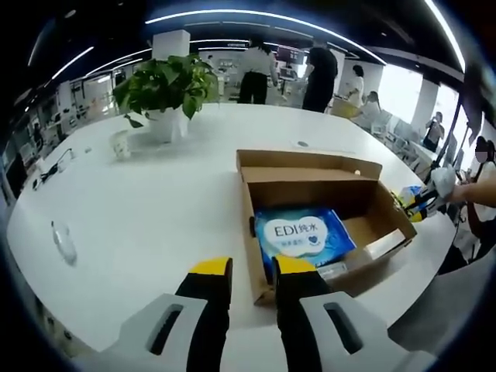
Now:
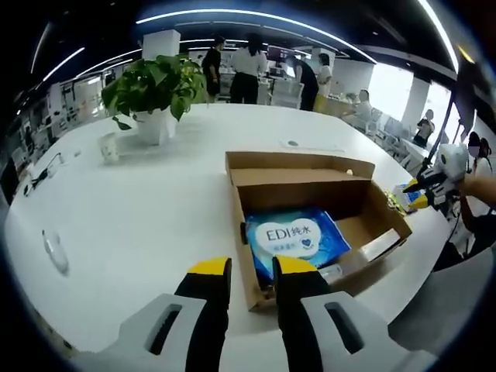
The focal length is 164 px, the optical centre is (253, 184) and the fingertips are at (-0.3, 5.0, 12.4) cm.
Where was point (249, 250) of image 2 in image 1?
[258, 244]
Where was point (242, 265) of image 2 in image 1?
[249, 259]
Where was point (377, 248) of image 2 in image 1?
[382, 247]
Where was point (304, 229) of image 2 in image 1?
[311, 226]
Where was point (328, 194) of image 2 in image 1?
[335, 194]
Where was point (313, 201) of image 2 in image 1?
[321, 200]
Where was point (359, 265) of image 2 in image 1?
[364, 263]
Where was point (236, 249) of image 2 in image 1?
[244, 244]
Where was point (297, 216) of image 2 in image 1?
[305, 214]
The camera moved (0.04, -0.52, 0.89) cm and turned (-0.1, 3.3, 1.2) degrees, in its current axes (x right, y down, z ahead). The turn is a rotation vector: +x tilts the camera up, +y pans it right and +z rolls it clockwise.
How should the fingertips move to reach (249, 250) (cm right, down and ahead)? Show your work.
In image 1: (258, 244)
Lens distortion: small
Corrected for the turn = (258, 244) rotated by (0.1, -3.3, -1.2) degrees = (250, 244)
Parallax in y = 244 − 250 = -6 px, too small to triangulate
Depth ≈ 15.6 cm
Right of the camera ≈ -0.4 cm
Down from the camera ≈ 6.6 cm
Offset = (right, down, depth) − fingertips = (-0.4, 6.6, 15.6) − (-0.3, 5.0, 12.4) = (-0.1, 1.6, 3.2) cm
Between the fingers? no
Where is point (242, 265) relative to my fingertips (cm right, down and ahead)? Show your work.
In image 1: (249, 259)
Lens distortion: small
Corrected for the turn = (249, 259) rotated by (0.1, -3.3, -1.2) degrees = (241, 259)
Parallax in y = 259 − 265 = -6 px, too small to triangulate
Depth ≈ 19.8 cm
Right of the camera ≈ -1.5 cm
Down from the camera ≈ 10.7 cm
Offset = (right, down, depth) − fingertips = (-1.5, 10.7, 19.8) − (-0.3, 5.0, 12.4) = (-1.2, 5.7, 7.4) cm
Between the fingers? no
